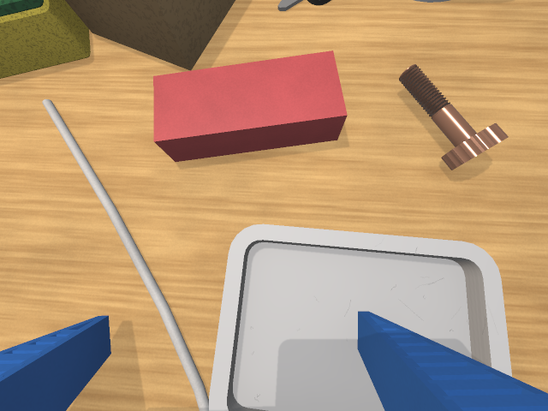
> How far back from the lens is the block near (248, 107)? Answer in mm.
116 mm
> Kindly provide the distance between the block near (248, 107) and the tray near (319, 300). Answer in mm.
94 mm
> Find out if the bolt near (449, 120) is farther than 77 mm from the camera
yes
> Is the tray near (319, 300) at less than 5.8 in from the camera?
yes
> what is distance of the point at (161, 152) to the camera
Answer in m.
0.138 m
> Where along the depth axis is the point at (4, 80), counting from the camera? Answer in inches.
6.1 in
